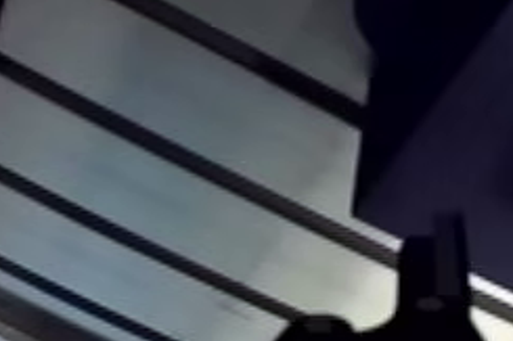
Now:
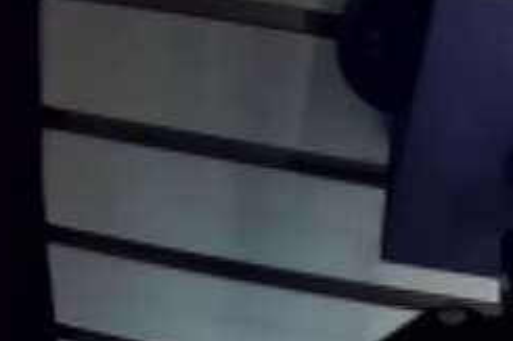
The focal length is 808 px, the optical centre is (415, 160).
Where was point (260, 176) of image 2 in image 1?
[228, 71]
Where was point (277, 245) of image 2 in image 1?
[218, 140]
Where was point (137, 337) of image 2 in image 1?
[44, 184]
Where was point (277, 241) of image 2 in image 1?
[220, 136]
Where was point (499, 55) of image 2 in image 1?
out of view
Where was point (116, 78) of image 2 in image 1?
out of view
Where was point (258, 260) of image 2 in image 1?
[194, 148]
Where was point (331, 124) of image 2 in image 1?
[318, 45]
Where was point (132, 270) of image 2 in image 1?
[63, 119]
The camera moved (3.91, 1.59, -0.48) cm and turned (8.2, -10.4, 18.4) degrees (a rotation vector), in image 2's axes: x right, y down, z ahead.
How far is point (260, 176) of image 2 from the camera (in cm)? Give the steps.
Match in image 1: (228, 71)
Lens distortion: small
Without the rotation = (228, 71) rotated by (-8.2, 10.4, -18.4) degrees = (376, 225)
Disparity in x = 376 - 260 = 116 px
Pixels from centre = 376 - 415 = -39 px
Depth = (focal length · move right - pixels from centre · move ahead) / disparity = (808 · 3.91 - (-39) · (-0.48)) / 116 = (3159.28 - 18.72) / 116 = 3140.56 / 116 = 27.1 cm
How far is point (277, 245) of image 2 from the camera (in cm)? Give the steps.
Match in image 1: (218, 140)
Lens distortion: small
Without the rotation = (218, 140) rotated by (-8.2, 10.4, -18.4) degrees = (387, 293)
Disparity in x = 387 - 277 = 110 px
Pixels from centre = 387 - 415 = -28 px
Depth = (focal length · move right - pixels from centre · move ahead) / disparity = (808 · 3.91 - (-28) · (-0.48)) / 110 = (3159.28 - 13.44) / 110 = 3145.84 / 110 = 28.6 cm
